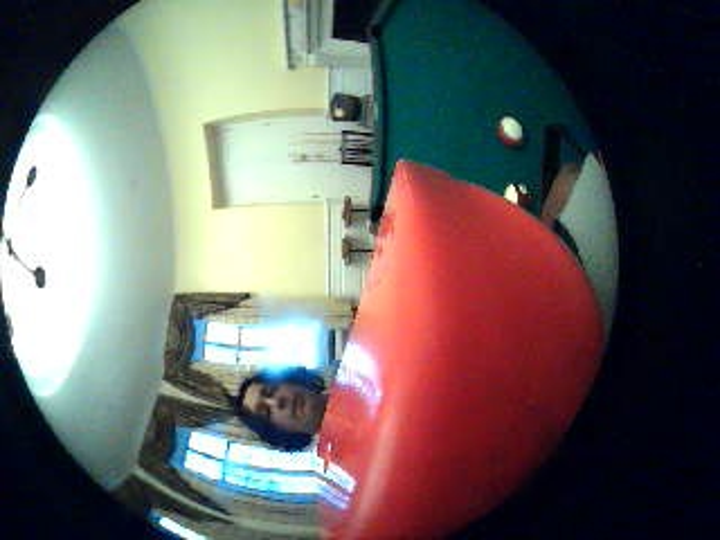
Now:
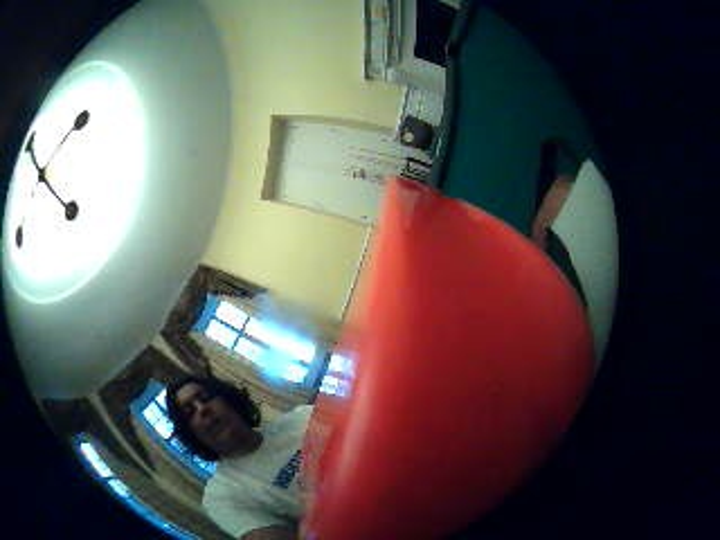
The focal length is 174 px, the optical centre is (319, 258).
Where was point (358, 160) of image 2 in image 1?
[297, 146]
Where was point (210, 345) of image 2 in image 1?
[216, 369]
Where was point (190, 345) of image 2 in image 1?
[197, 378]
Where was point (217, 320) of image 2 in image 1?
[211, 344]
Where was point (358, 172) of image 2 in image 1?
[300, 156]
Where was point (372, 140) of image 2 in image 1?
[305, 124]
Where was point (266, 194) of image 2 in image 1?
[216, 203]
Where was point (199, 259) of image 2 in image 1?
[172, 290]
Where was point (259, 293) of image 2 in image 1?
[243, 300]
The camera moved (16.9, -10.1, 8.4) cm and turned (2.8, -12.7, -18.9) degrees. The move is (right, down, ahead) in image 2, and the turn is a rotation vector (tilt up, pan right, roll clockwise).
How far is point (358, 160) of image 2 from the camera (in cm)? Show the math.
In image 1: (297, 146)
Lens distortion: too large to triangulate
Depth: about 241.7 cm
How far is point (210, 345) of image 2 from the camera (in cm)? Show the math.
In image 1: (216, 369)
Lens distortion: too large to triangulate
Depth: about 215.5 cm
